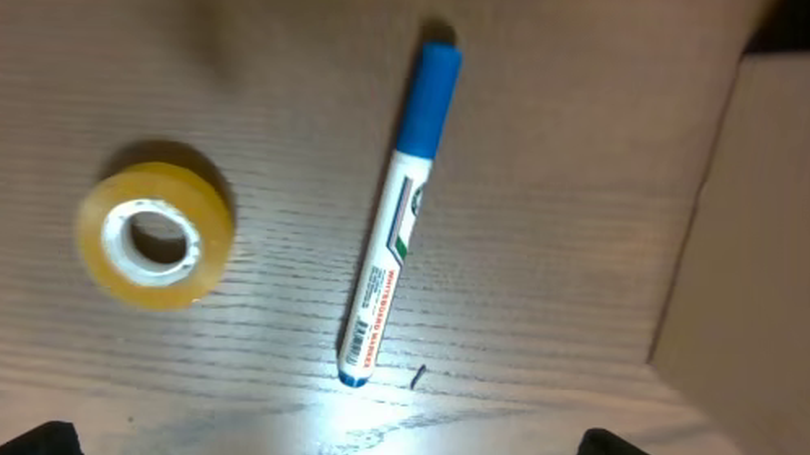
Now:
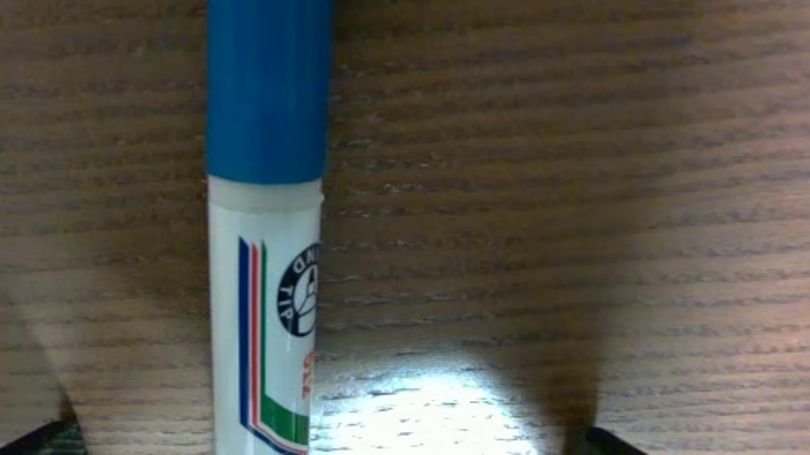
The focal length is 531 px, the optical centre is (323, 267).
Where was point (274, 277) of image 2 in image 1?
[412, 191]
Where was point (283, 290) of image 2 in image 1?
[414, 196]
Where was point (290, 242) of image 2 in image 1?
[420, 179]
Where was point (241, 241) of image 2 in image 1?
[405, 176]
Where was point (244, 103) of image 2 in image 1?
[417, 130]
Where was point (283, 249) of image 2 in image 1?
[418, 181]
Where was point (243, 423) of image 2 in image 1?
[387, 246]
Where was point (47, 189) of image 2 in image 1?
[321, 147]
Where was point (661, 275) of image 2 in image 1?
[546, 219]
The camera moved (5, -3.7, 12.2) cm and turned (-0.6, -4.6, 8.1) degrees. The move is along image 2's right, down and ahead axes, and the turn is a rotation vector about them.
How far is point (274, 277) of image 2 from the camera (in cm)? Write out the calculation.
Same point in image 1: (412, 191)
Lens distortion: small
With the camera's turn undone = (412, 191) rotated by (0.6, 4.6, -8.1) degrees = (444, 169)
Shift in x = 444 - 274 = 170 px
Pixels from centre = 444 - 323 = 121 px
Depth = (focal length · move right - pixels from centre · move ahead) / shift = (531 · 5 - 121 · 12.2) / 170 = (2655 - 1476.2) / 170 = 1178.8 / 170 = 6.9 cm
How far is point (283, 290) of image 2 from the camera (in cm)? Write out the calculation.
Same point in image 1: (414, 196)
Lens distortion: small
With the camera's turn undone = (414, 196) rotated by (0.6, 4.6, -8.1) degrees = (447, 174)
Shift in x = 447 - 283 = 164 px
Pixels from centre = 447 - 323 = 124 px
Depth = (focal length · move right - pixels from centre · move ahead) / shift = (531 · 5 - 124 · 12.2) / 164 = (2655 - 1512.8) / 164 = 1142.2 / 164 = 7.0 cm
